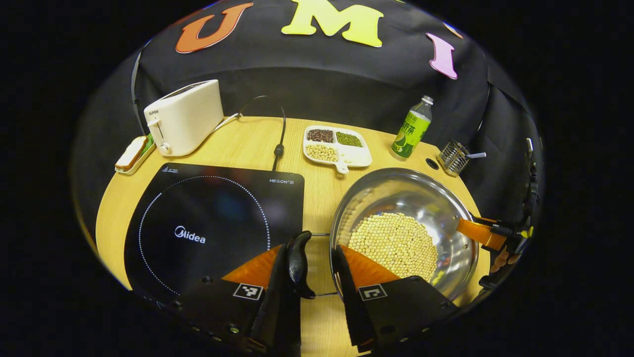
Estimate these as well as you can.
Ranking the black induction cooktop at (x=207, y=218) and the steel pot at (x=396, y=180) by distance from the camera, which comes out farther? The steel pot.
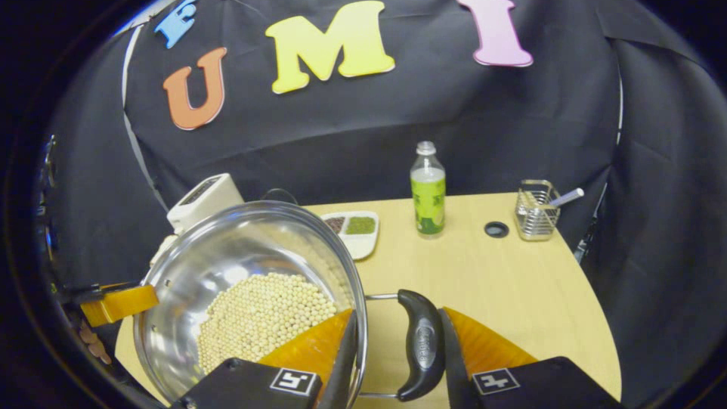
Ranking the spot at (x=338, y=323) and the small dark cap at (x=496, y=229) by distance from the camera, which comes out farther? The small dark cap at (x=496, y=229).
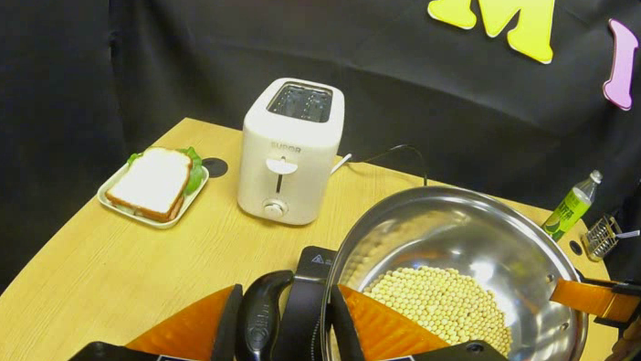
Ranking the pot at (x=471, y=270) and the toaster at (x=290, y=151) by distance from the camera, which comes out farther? The toaster.
